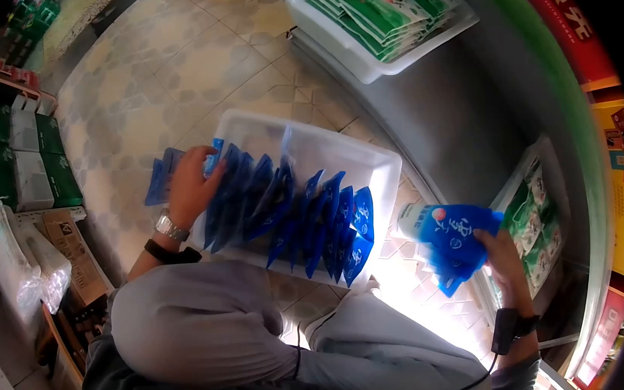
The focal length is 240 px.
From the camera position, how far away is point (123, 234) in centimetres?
59.3

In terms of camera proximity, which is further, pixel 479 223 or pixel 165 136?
pixel 165 136

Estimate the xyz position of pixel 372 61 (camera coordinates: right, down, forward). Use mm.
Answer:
(109, -231, 352)

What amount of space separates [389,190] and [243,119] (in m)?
0.375

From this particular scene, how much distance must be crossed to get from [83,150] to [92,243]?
0.369m

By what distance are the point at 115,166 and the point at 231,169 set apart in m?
0.516

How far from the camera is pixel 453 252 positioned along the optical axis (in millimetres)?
338

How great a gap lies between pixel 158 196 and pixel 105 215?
1.372 feet

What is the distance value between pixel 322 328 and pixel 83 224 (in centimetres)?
92.6

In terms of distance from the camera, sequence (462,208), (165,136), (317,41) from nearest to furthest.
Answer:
(462,208) < (317,41) < (165,136)

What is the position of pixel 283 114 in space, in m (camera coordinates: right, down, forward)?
(-0.077, -0.230, 0.636)

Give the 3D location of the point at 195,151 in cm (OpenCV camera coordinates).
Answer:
(-19.3, -7.7, 35.9)

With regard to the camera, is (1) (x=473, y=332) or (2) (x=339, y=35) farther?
(1) (x=473, y=332)

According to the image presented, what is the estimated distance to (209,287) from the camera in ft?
0.957

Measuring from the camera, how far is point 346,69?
480 millimetres

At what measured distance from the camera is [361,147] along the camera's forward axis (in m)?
0.553

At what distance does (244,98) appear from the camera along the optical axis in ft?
2.054

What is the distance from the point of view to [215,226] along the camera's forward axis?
467 millimetres

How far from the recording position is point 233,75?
0.621m

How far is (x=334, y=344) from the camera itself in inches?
19.25

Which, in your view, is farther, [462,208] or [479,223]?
[462,208]

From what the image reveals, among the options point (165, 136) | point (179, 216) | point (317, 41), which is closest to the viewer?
point (179, 216)

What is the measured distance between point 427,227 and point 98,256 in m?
1.029
